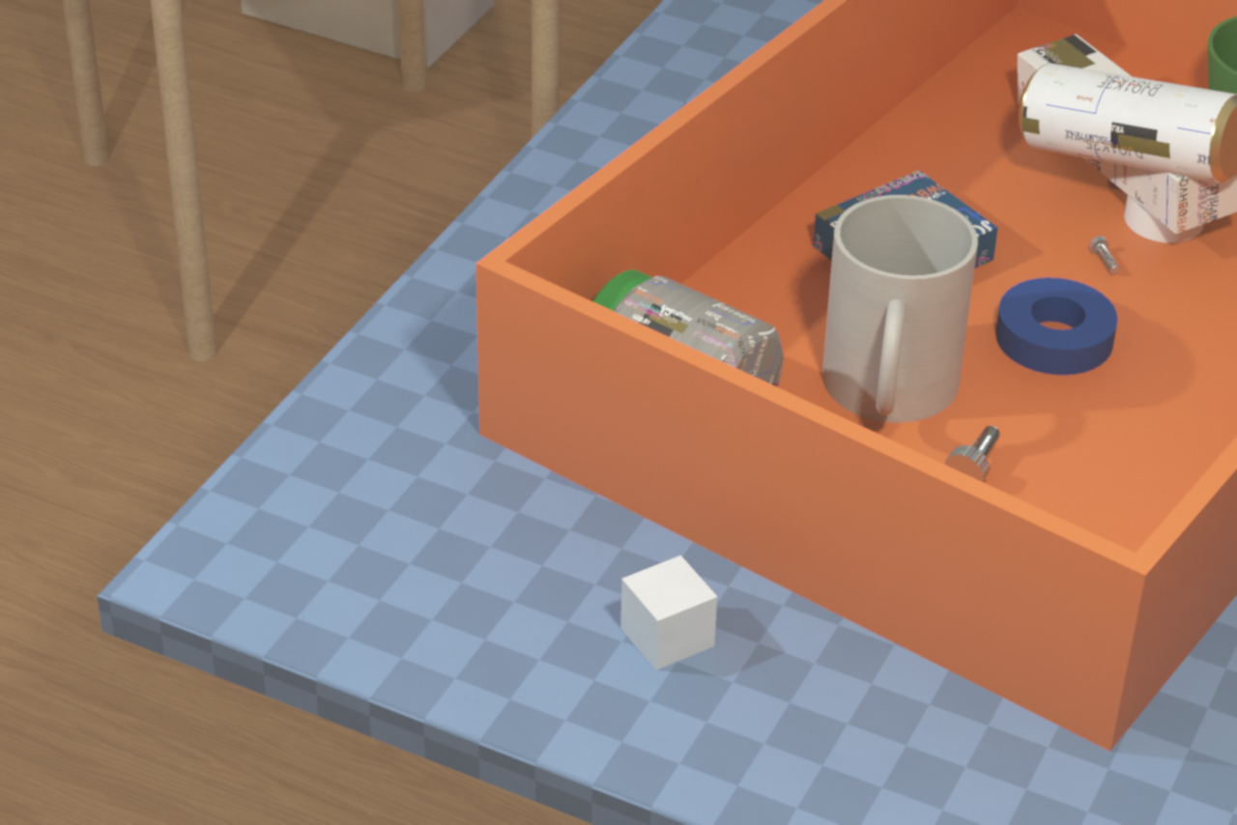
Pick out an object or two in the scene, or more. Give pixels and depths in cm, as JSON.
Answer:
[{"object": "mug", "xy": [896, 317], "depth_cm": 143.2}]

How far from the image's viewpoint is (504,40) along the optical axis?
315.9 cm

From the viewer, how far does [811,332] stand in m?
1.56

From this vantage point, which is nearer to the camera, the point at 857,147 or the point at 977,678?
the point at 977,678

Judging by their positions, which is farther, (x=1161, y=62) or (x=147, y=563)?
(x=1161, y=62)

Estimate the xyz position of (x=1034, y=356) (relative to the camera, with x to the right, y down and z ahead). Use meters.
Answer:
(0.241, -0.032, 1.534)

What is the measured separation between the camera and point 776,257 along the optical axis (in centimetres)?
162.1

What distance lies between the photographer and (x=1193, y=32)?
1.78 meters

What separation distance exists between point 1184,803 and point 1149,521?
0.663 ft

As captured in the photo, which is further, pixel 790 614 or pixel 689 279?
pixel 689 279

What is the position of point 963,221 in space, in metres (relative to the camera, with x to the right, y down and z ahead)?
(0.193, -0.107, 1.478)

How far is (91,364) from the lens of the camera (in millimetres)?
2671

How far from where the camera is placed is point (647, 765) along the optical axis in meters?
1.30

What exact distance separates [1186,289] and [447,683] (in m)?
0.55

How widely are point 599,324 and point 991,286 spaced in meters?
0.33

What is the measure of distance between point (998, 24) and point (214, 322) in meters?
1.14

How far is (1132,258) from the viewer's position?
162.6 cm

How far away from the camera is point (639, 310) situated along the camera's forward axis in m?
1.46
